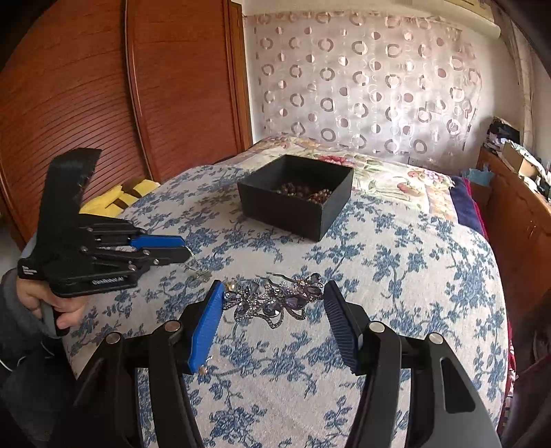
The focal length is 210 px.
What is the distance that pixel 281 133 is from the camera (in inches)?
86.30

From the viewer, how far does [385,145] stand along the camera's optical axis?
1.74m

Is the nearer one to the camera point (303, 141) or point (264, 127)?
point (303, 141)

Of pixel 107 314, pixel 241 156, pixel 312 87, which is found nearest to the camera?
pixel 107 314

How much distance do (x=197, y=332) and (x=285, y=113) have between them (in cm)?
235.7

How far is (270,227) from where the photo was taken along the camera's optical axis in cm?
29.5

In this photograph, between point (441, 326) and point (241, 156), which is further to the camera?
point (241, 156)

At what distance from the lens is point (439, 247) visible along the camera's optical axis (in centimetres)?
23.4

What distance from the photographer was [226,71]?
104.4 cm

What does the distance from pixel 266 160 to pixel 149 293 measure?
1090 mm

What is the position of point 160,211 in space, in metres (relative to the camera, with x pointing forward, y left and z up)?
(0.358, 0.215, 0.040)

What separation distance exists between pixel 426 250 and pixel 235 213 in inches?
11.44

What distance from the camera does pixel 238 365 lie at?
0.15 m

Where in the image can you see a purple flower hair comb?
(272, 302)

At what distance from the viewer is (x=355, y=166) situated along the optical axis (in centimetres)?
113.4

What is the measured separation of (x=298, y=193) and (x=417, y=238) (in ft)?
0.63

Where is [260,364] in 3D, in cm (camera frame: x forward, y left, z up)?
(15.4, 1.2, -11.2)

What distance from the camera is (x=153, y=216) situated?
34.7 centimetres
